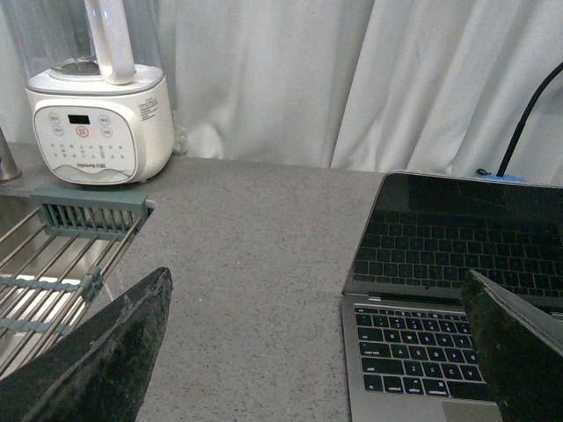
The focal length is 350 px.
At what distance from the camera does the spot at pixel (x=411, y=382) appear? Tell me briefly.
The camera is 33.6 cm from the spot at pixel (x=411, y=382).
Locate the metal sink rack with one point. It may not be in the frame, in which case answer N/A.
(x=53, y=255)
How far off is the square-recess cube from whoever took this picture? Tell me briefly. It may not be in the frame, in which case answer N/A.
N/A
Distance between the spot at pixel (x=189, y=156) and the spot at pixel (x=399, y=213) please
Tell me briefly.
The distance is about 53.7 cm.
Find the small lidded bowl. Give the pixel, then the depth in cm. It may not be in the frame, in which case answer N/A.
N/A
